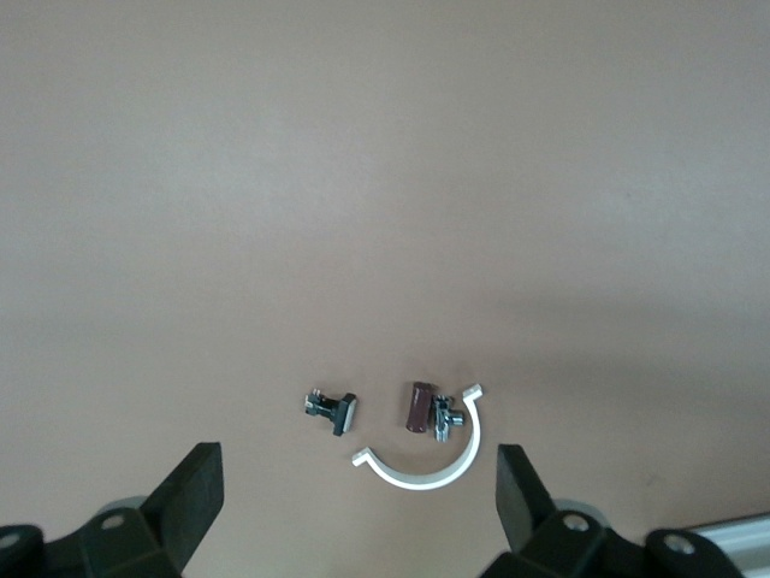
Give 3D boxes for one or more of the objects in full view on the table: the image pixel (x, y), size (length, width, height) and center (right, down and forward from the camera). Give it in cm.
1. black metal connector: [341, 412]; [6.9, 5.1, 2.8]; [-7.4, 16.3, 62.3] cm

